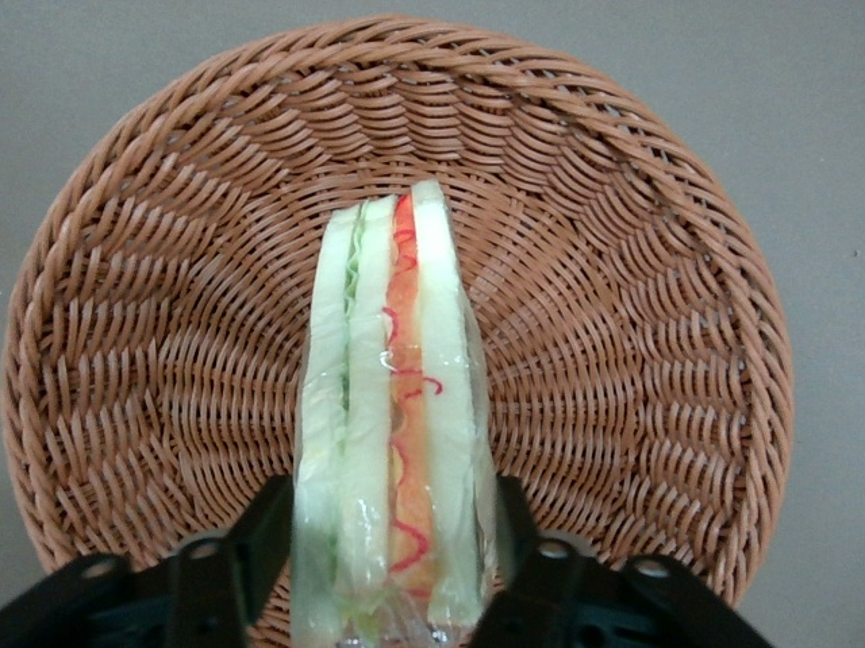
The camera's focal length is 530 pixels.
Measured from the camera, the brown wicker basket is 0.23 metres away.
